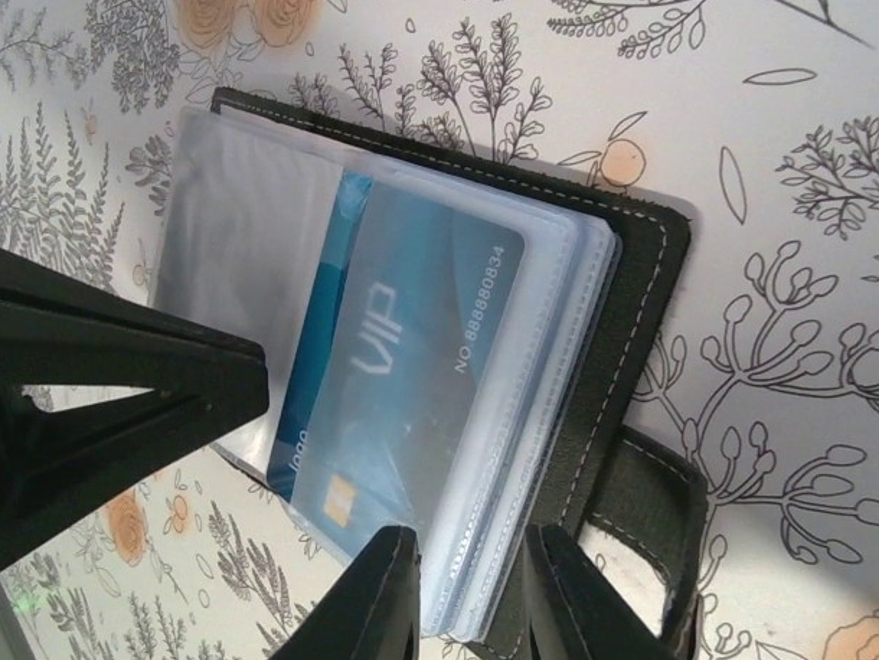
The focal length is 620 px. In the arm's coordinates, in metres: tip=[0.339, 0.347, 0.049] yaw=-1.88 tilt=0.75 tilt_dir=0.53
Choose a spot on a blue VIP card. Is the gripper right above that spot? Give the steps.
Blue VIP card: at (407, 310)
Where the gripper would land: (574, 512)
Offset right in the picture ≈ -0.034 m
Offset up in the picture ≈ 0.042 m
Picture right, in the arm's axes = (cos(yaw), sin(yaw)) = (cos(-1.88), sin(-1.88)) = (-0.304, -0.953)
Picture up, in the arm's axes = (-sin(yaw), cos(yaw)) = (0.953, -0.304)
Move = offset right × picture right + offset up × picture up = -0.034 × (-0.304, -0.953) + 0.042 × (0.953, -0.304) = (0.050, 0.020) m
New position = tip + move = (0.339, 0.347) + (0.050, 0.020) = (0.389, 0.367) m
Length of the move = √(0.050² + 0.020²) = 0.054 m
Lined up (within 0.02 m)? 0.054 ≥ 0.02, so no
